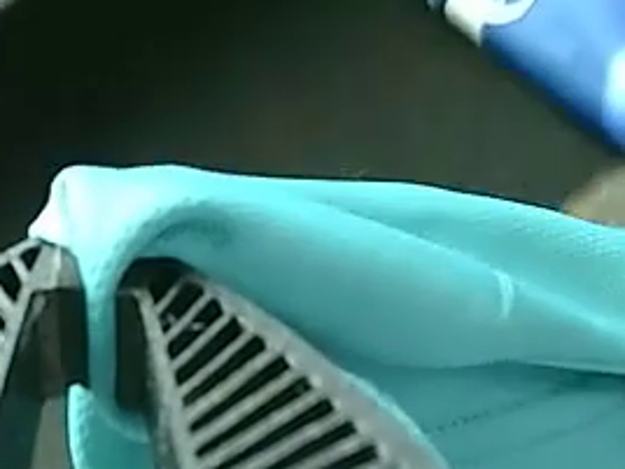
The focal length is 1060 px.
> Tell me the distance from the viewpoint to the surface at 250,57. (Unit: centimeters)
48.8 cm
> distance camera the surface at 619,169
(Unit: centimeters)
43.5 cm
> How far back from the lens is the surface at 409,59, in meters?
0.475 m
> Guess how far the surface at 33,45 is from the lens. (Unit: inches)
20.0 in
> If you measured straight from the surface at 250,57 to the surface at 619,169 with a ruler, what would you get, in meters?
0.165 m
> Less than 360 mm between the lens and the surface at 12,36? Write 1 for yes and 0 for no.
0
